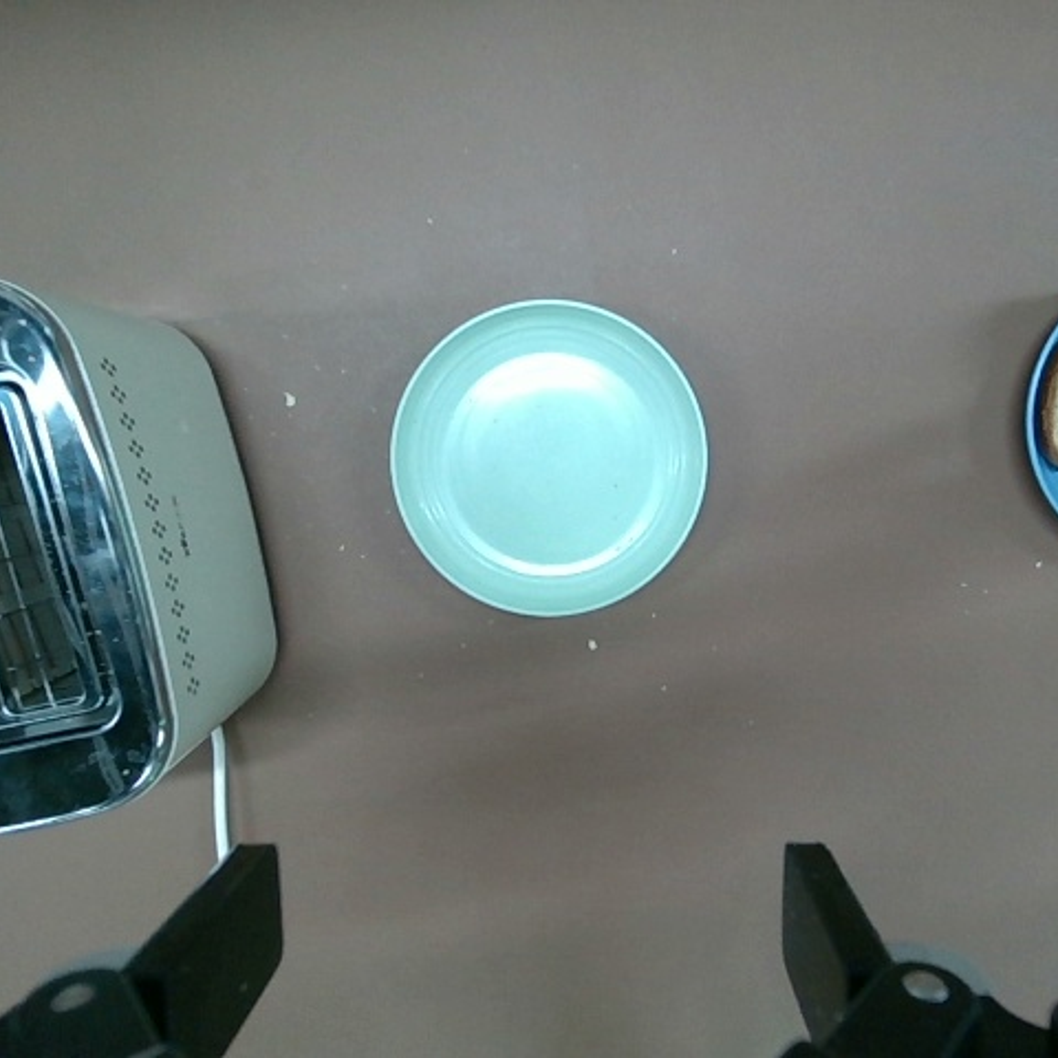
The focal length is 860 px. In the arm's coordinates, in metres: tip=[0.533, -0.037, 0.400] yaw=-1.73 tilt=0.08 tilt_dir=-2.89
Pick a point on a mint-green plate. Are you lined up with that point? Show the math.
Mint-green plate: at (549, 452)
Spot straight below the gripper: (553, 536)
Gap right in the picture ≈ -0.002 m
Gap up in the picture ≈ 0.054 m
Picture right, in the arm's axes = (cos(yaw), sin(yaw)) = (cos(-1.73), sin(-1.73)) = (-0.159, -0.987)
Picture up, in the arm's axes = (-sin(yaw), cos(yaw)) = (0.987, -0.159)
Move = gap right × picture right + gap up × picture up = -0.002 × (-0.159, -0.987) + 0.054 × (0.987, -0.159) = (0.054, -0.007) m
Target = tip + move = (0.533, -0.037) + (0.054, -0.007) = (0.587, -0.044) m
Length of the move = √(0.054² + (-0.007)²) = 0.054 m
Lined up (within 0.02 m)? 0.054 ≥ 0.02, so no
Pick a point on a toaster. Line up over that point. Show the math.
Toaster: at (60, 452)
Spot straight below the gripper: (553, 536)
Gap right in the picture ≈ -0.211 m
Gap up in the picture ≈ 0.071 m
Picture right, in the arm's axes = (cos(yaw), sin(yaw)) = (cos(-1.73), sin(-1.73)) = (-0.159, -0.987)
Picture up, in the arm's axes = (-sin(yaw), cos(yaw)) = (0.987, -0.159)
Move = gap right × picture right + gap up × picture up = -0.211 × (-0.159, -0.987) + 0.071 × (0.987, -0.159) = (0.104, 0.197) m
Target = tip + move = (0.533, -0.037) + (0.104, 0.197) = (0.637, 0.160) m
Length of the move = √(0.104² + 0.197²) = 0.223 m
Lined up already (within 0.02 m)? 0.223 ≥ 0.02, so no
